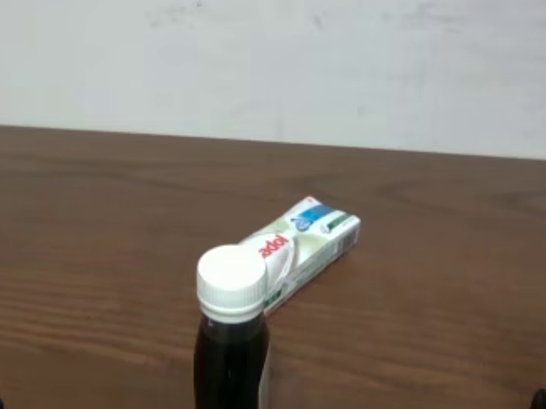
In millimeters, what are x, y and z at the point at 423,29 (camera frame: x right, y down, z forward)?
(149, -174, 551)

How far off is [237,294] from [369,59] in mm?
410

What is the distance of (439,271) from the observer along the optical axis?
0.42 meters

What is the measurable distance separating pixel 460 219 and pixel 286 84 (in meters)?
0.23

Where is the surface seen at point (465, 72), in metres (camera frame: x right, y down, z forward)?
(0.196, -0.135, 0.568)

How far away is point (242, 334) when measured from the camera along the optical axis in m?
0.23

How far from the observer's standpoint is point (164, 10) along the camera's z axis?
1.864 feet

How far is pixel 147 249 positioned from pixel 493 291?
265mm

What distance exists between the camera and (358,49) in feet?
1.86

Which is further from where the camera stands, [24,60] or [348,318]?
[24,60]

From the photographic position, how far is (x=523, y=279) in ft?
1.36

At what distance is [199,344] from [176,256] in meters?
0.19

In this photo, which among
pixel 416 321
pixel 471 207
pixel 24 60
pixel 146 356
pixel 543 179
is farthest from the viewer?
pixel 24 60

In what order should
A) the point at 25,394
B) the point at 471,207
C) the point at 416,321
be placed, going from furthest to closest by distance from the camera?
1. the point at 471,207
2. the point at 416,321
3. the point at 25,394

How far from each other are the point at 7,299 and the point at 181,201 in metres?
0.18

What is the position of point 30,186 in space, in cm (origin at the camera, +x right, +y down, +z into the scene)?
(-23.4, -1.8, 51.6)

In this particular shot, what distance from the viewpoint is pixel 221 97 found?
1.991ft

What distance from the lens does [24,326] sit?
13.71 inches

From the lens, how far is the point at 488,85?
57.3 centimetres

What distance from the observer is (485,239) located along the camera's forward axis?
46.1 cm

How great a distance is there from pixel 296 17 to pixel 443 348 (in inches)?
14.25

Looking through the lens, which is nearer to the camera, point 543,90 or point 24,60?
point 543,90

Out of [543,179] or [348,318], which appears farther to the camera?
[543,179]
